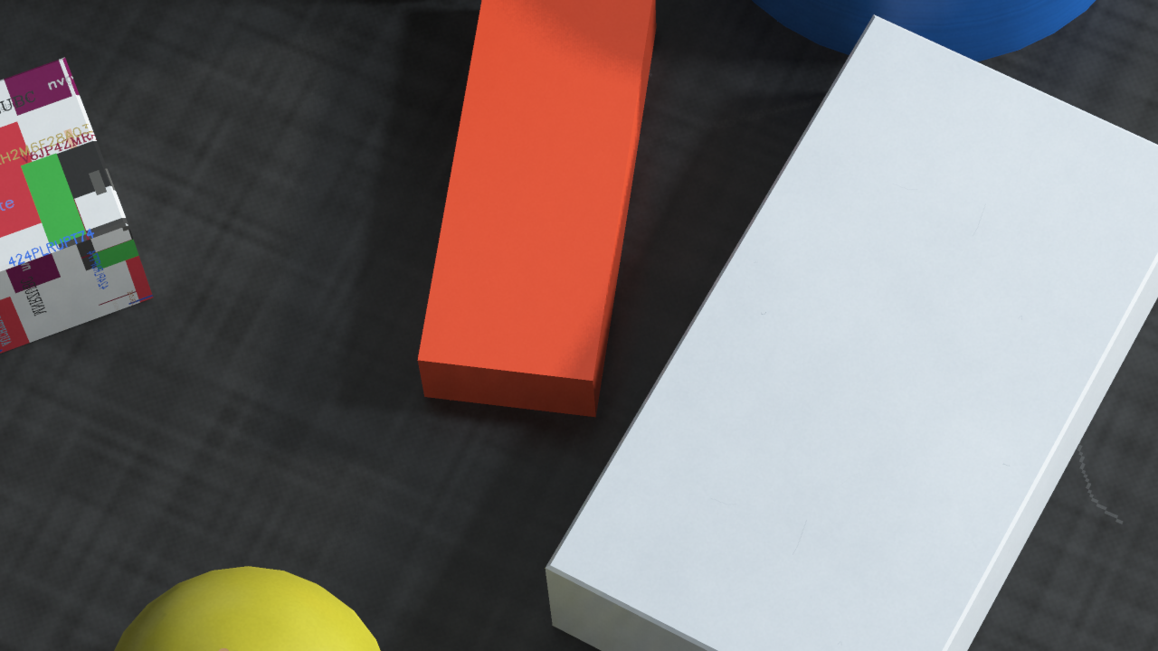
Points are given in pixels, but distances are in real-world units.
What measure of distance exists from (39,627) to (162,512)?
0.038m

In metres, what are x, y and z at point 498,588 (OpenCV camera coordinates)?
(-0.018, 0.058, 0.800)

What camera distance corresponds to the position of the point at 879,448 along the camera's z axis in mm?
771

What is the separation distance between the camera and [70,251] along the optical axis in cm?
79.8

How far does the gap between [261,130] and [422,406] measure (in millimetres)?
82

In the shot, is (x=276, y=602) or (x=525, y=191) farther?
(x=525, y=191)

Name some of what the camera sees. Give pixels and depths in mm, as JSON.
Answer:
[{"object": "block", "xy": [537, 204], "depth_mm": 817}]

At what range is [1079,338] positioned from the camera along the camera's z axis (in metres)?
0.780

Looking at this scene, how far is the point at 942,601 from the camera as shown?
75.6 cm

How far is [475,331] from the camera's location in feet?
2.638

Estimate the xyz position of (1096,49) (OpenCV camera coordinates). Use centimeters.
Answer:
(12.2, -6.5, 85.2)

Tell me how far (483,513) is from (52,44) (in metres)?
0.161

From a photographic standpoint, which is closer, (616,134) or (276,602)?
(276,602)

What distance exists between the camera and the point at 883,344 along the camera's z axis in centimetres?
78.1

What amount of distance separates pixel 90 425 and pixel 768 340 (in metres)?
0.159

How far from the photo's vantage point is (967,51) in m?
0.846

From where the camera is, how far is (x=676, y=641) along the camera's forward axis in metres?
0.759
